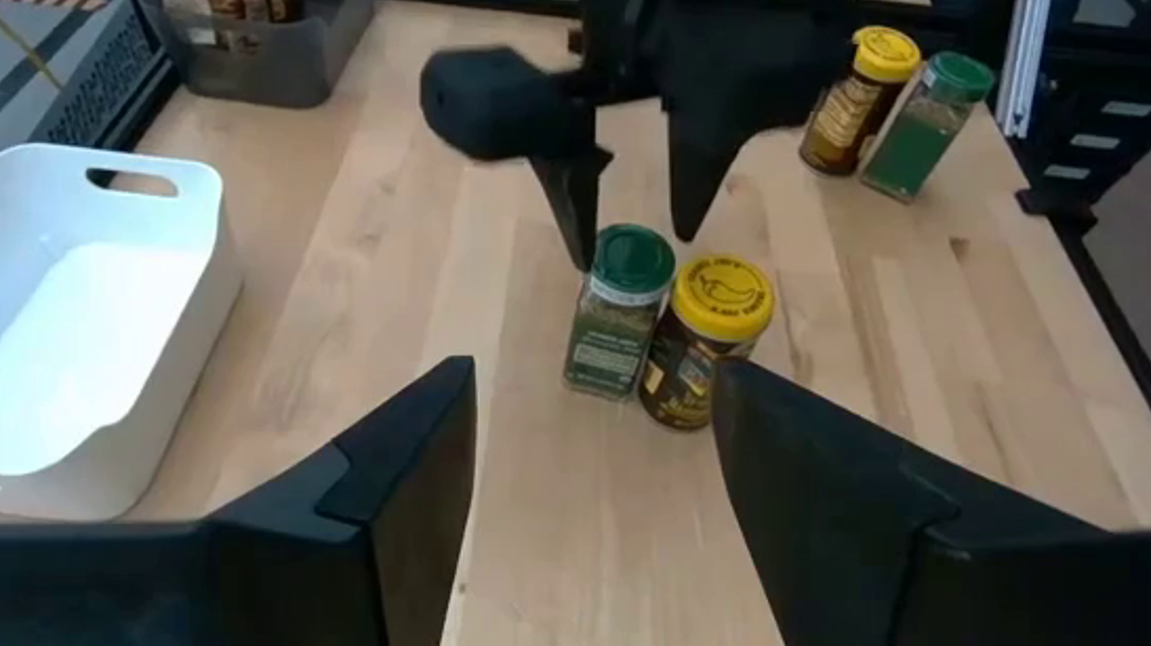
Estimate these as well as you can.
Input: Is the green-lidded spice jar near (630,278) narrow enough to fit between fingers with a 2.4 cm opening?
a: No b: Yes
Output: a
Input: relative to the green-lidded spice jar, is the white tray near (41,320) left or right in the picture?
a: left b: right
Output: a
